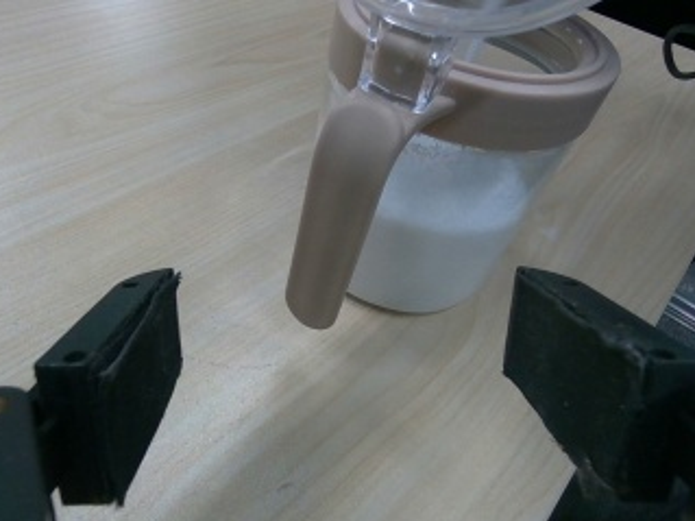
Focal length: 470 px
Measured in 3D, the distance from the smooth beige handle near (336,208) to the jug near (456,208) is 4.7 cm.
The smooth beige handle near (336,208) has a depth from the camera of 11.1 cm.
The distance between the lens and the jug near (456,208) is 14.3 cm.
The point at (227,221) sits 19.7 cm from the camera.
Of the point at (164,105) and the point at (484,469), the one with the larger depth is the point at (164,105).
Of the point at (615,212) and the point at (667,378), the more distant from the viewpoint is the point at (615,212).
